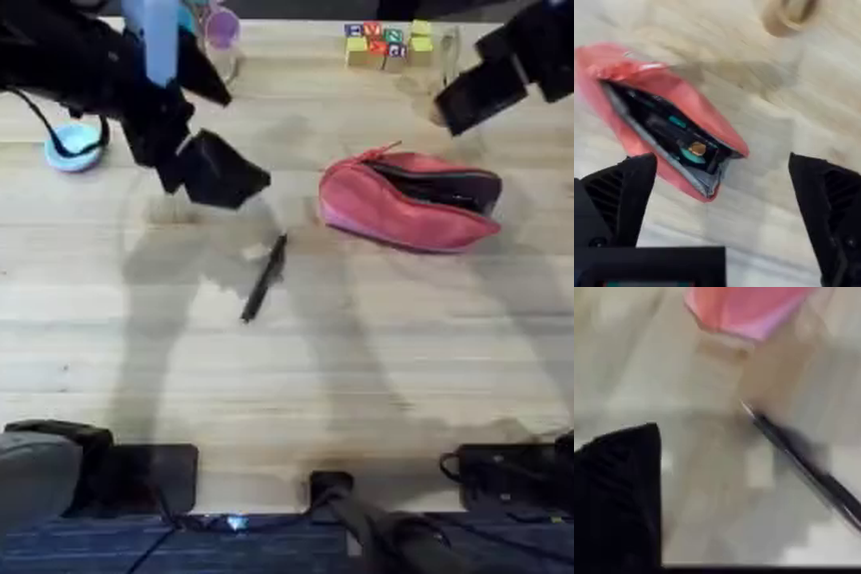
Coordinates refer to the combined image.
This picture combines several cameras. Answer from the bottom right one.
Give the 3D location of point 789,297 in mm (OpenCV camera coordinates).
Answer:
(55, -103, 364)

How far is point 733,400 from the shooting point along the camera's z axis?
1.273 feet

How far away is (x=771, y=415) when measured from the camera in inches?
15.38

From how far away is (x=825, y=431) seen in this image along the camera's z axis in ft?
1.296

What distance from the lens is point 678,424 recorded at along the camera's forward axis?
14.98 inches

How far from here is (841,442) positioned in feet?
1.298

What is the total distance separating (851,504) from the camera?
382 mm

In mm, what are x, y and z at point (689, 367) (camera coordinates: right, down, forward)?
(-24, -53, 386)

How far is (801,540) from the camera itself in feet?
1.262

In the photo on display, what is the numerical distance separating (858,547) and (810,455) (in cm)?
8.1

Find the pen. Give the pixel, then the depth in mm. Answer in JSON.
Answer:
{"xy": [807, 466], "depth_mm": 383}

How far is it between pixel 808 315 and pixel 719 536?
199mm

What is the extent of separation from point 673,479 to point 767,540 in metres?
0.088

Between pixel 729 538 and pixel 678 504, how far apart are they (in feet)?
0.157

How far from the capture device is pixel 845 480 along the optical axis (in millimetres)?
393

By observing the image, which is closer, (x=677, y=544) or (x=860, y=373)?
(x=677, y=544)
